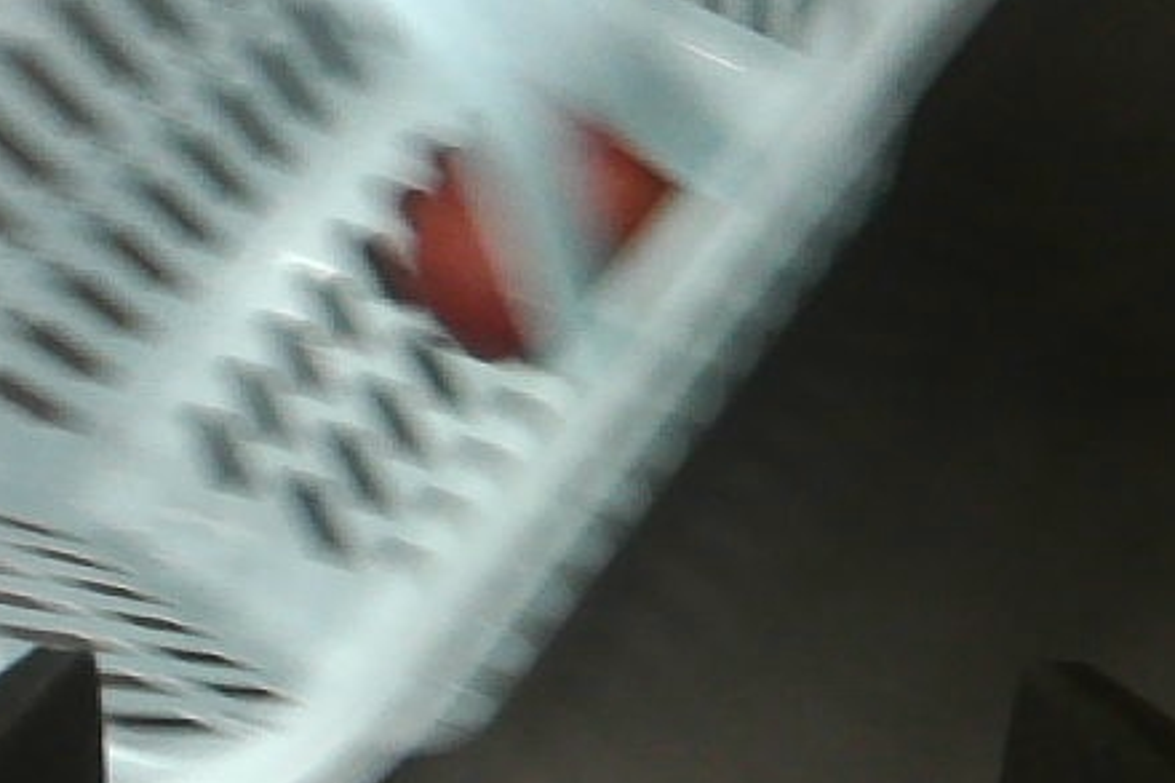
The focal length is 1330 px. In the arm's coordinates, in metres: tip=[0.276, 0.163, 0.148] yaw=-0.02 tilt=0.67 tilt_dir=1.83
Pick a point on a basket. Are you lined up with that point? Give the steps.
Basket: pixel (781, 223)
Going straight down, the gripper lands at: (737, 779)
Error right in the image ≈ 0.018 m
Error up in the image ≈ 0.099 m
Image right, in the arm's axes = (cos(yaw), sin(yaw)) = (cos(-0.02), sin(-0.02)) = (1.000, -0.020)
Image up, in the arm's axes = (-sin(yaw), cos(yaw)) = (0.020, 1.000)
Move = error right × image right + error up × image up = 0.018 × (1.000, -0.020) + 0.099 × (0.020, 1.000) = (0.020, 0.099) m
New position = tip + move = (0.276, 0.163) + (0.020, 0.099) = (0.296, 0.262) m
Distance to move = √(0.020² + 0.099²) = 0.101 m
Lined up (within 0.02 m)? 0.101 ≥ 0.02, so no
